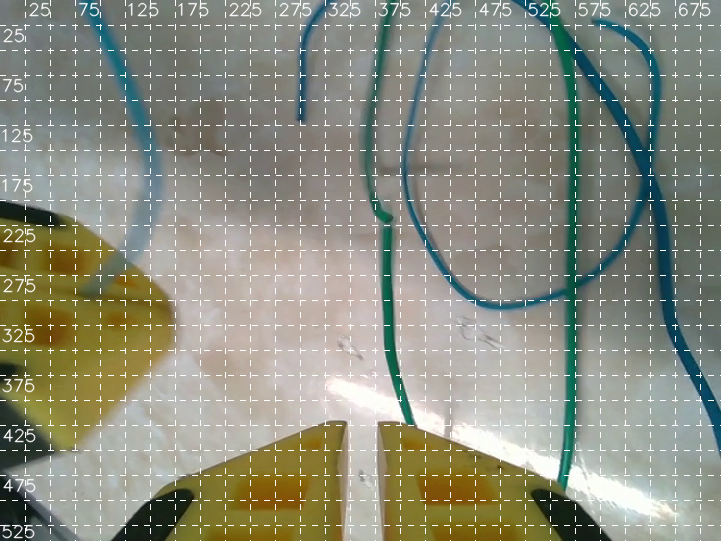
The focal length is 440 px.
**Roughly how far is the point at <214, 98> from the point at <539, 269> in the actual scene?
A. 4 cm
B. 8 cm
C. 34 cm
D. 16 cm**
D. 16 cm

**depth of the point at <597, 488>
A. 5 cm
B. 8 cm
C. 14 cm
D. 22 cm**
C. 14 cm

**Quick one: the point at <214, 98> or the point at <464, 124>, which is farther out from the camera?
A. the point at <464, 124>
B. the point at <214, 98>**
B. the point at <214, 98>

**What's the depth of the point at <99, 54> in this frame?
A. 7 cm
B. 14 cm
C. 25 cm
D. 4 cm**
C. 25 cm

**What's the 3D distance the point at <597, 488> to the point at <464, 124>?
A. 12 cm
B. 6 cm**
A. 12 cm

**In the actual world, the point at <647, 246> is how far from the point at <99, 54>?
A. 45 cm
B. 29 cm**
B. 29 cm

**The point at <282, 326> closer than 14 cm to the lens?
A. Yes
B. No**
B. No

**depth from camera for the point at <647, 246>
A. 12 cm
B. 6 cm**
A. 12 cm

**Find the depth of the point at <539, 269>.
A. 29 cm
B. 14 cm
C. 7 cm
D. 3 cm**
B. 14 cm

